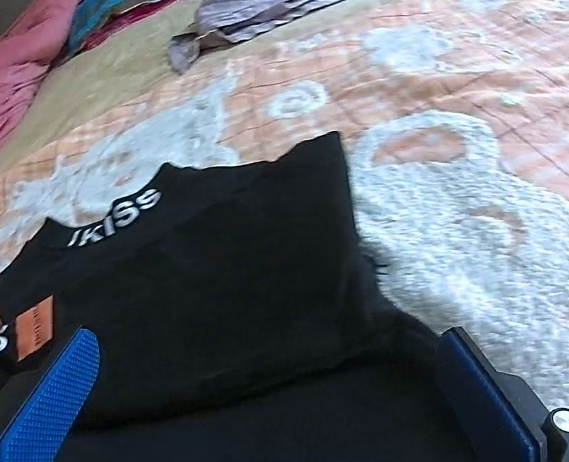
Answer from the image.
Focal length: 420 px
From the camera's point of view, which is nearer: the spot at (313, 301) or the spot at (169, 250)?
the spot at (313, 301)
Give an estimate of the distance between the spot at (76, 310) and the spot at (104, 34). [centimetres] Roughly is fine.
150 centimeters
Camera-to-spot at (388, 372) range? [centimetres] Roughly is fine.
17 centimeters
